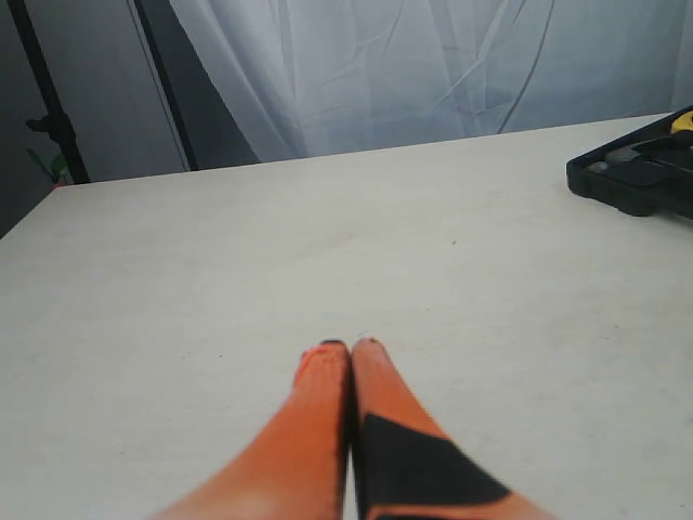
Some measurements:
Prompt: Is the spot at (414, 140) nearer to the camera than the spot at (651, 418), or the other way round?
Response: the spot at (651, 418)

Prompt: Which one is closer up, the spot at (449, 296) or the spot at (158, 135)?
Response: the spot at (449, 296)

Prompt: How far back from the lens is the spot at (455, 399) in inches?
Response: 13.3 in

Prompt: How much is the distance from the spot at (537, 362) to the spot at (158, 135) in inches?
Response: 33.9 in

